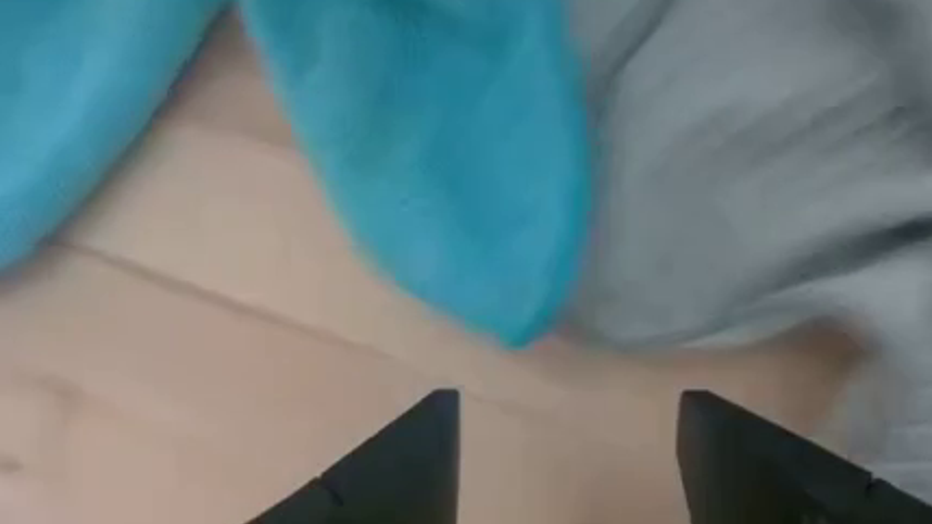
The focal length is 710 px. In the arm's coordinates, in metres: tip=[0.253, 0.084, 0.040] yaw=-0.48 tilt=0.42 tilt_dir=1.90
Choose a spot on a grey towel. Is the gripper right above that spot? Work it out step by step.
Grey towel: at (891, 157)
Going straight down, the gripper lands at: (623, 354)
Gap right in the image ≈ 0.056 m
Gap up in the image ≈ 0.045 m
Image right, in the arm's axes = (cos(yaw), sin(yaw)) = (cos(-0.48), sin(-0.48)) = (0.887, -0.462)
Image up, in the arm's axes = (-sin(yaw), cos(yaw)) = (0.462, 0.887)
Move = gap right * image right + gap up * image up = 0.056 * (0.887, -0.462) + 0.045 * (0.462, 0.887) = (0.070, 0.014) m
New position = tip + move = (0.253, 0.084) + (0.070, 0.014) = (0.323, 0.098) m
Length of the move = sqrt(0.070^2 + 0.014^2) = 0.071 m
Lined up (within 0.02 m)? 0.071 >= 0.02, so no
